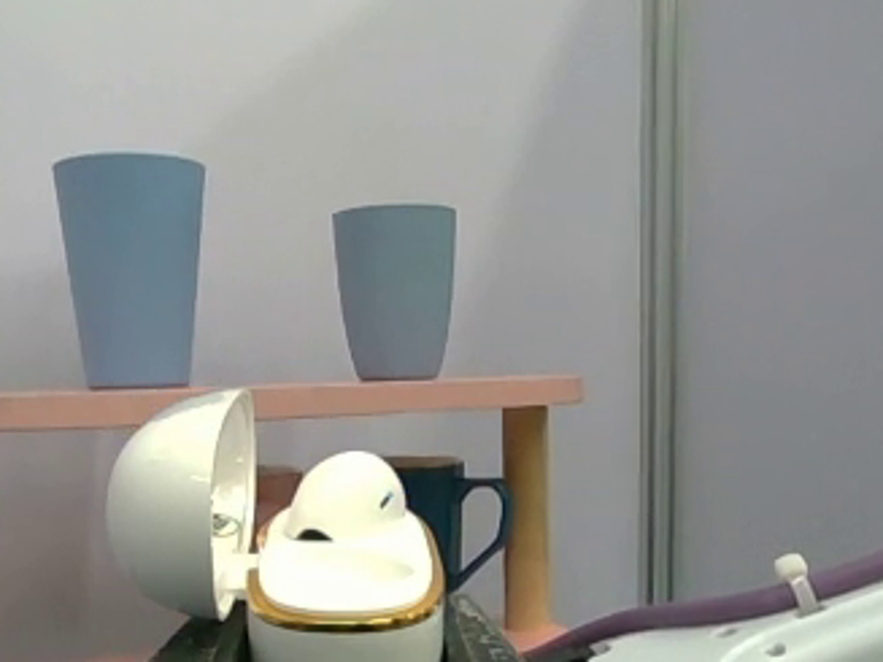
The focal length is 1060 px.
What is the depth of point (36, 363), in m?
0.718
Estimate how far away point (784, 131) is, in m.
0.956
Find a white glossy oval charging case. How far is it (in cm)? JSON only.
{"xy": [341, 582], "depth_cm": 11.7}
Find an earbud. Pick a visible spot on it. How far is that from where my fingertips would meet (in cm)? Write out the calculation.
Where the fingertips would meet: pixel (341, 619), depth: about 14.9 cm
Earbud: pixel (346, 498), depth: about 13.7 cm
Ahead = object depth - fingertip depth = 13.7 - 14.9 = -1.2 cm
Right of the fingertips: about 0.1 cm
Down from the fingertips: about -1.7 cm
Distance = sqrt(ahead^2 + right^2 + down^2) = sqrt((-1.2)^2 + 0.1^2 + (-1.7)^2) = 2.1 cm
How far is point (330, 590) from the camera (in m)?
0.115
